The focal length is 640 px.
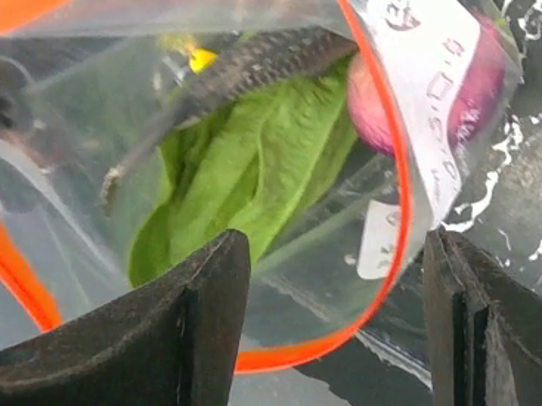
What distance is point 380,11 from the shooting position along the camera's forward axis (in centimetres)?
18.9

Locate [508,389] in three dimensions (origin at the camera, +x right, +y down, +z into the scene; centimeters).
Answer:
(2.8, 2.2, 7.3)

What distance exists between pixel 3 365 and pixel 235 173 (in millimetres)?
216

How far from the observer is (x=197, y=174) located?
298 mm

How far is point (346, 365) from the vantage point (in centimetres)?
44.0

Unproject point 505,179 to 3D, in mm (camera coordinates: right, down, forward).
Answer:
(136, -13, 355)

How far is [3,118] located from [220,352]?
0.086m

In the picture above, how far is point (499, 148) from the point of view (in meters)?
0.353

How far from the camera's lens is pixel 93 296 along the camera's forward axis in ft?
0.810

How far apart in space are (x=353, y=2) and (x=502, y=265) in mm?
239

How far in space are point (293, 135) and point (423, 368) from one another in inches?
8.20

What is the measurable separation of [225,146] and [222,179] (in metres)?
0.015

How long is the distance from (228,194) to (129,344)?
208 mm

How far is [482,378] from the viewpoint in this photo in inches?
3.46

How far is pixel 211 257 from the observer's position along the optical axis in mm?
125

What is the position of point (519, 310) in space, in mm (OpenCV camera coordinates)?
(36, 16, 90)

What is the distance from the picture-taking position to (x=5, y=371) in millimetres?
73

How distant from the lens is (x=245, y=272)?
6.19 inches
